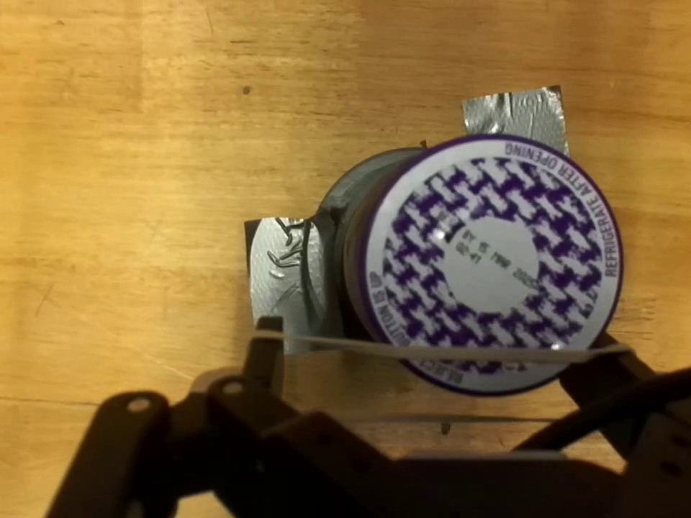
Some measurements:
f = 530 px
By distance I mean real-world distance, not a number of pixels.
**How long would a straight line from the spot at (145,311) to the spot at (422,39) be?**
I'd say 19.7 cm.

**I'd like the distance from the camera to the spot at (616,149).**
27.2 cm from the camera.

**From the camera, how far is the spot at (428,41)?**
I'd say 26.8 cm.

**Not the pixel distance, the real one: how far is the spot at (305,98) from the spot at (157,39)?**
Close to 8.0 cm.

